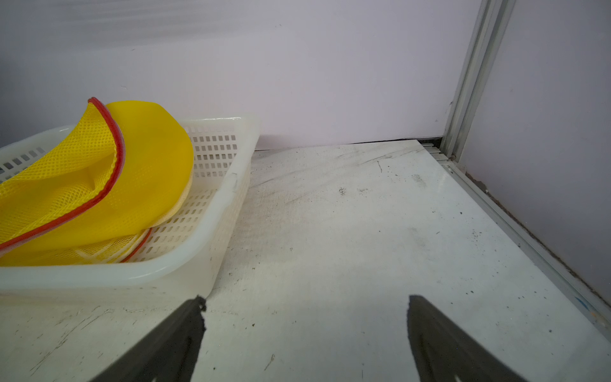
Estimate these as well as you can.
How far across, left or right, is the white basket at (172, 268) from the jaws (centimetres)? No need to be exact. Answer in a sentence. The arm's lateral step to align the jaws with the white basket at (172, 268) is 8 cm to the left.
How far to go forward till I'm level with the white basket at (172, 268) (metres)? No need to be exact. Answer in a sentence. The white basket at (172, 268) lies ahead of the gripper tips, along the gripper axis, by 0.03 m.
